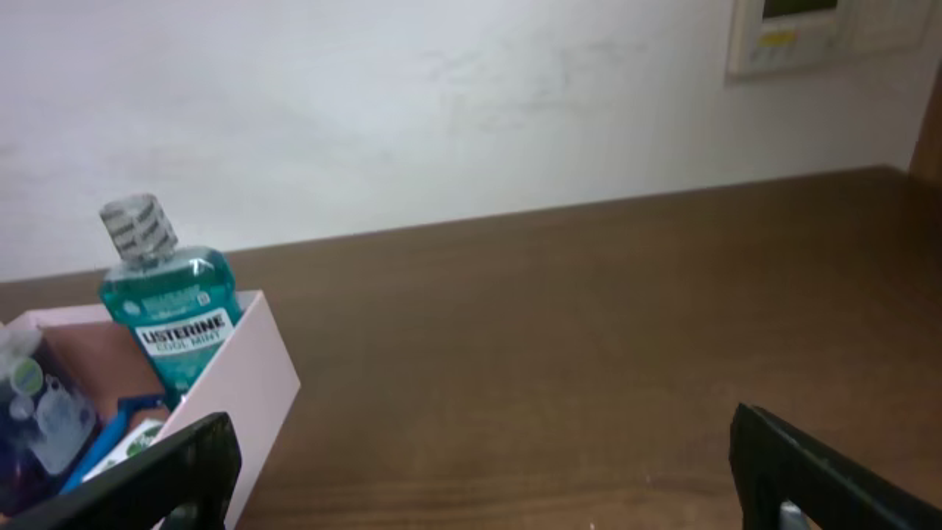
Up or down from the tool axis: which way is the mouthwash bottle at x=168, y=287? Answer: down
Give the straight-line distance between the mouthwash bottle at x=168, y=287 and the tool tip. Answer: approximately 28.2 cm
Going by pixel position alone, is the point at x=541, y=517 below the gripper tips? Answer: yes
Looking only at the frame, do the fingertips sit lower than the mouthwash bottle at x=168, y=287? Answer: yes
